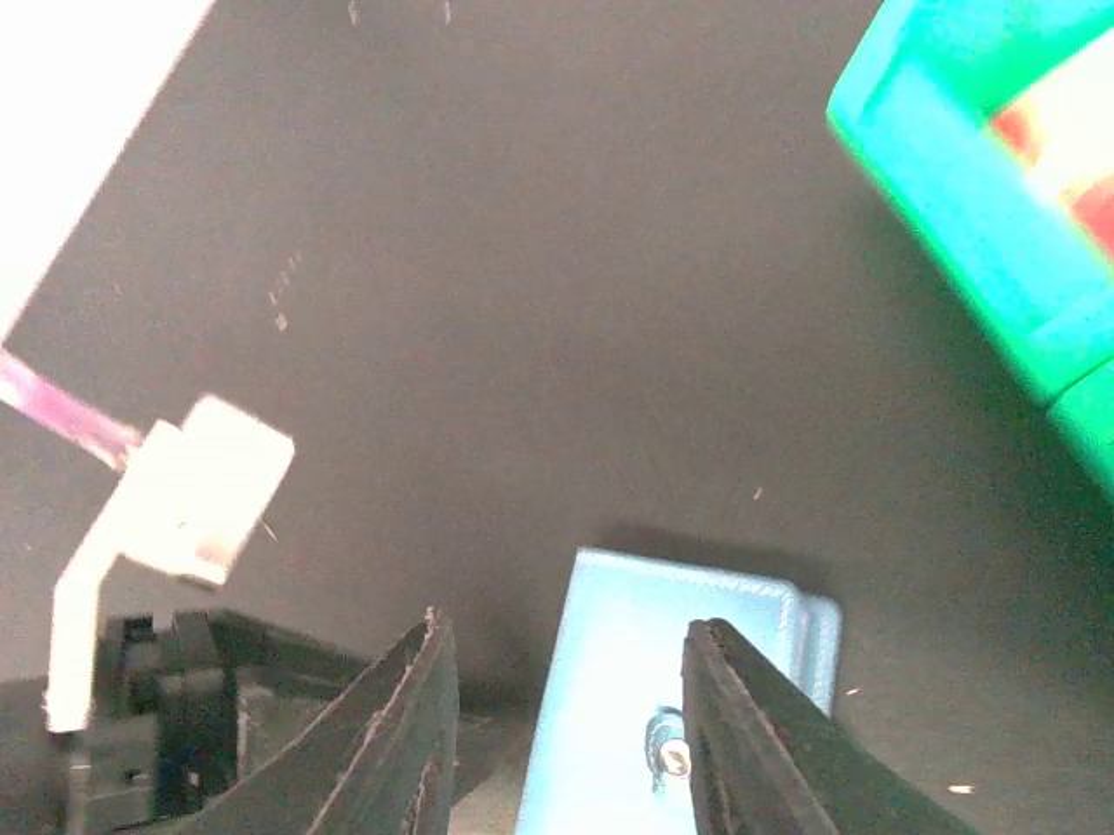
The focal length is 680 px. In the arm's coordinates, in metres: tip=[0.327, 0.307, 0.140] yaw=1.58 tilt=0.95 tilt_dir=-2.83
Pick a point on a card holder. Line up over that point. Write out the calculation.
Card holder: pixel (653, 696)
Where the gripper would land: (734, 697)
Error right in the image ≈ -0.018 m
Error up in the image ≈ 0.000 m
Image right, in the arm's axes = (cos(yaw), sin(yaw)) = (cos(1.58), sin(1.58)) = (-0.009, 1.000)
Image up, in the arm's axes = (-sin(yaw), cos(yaw)) = (-1.000, -0.009)
Move = error right × image right + error up × image up = -0.018 × (-0.009, 1.000) + 0.000 × (-1.000, -0.009) = (0.000, -0.018) m
Target = tip + move = (0.327, 0.307) + (0.000, -0.018) = (0.327, 0.289) m
Distance to move = √(0.000² + (-0.018)²) = 0.018 m
Lined up before moving (within 0.02 m)? 0.018 < 0.02, so yes
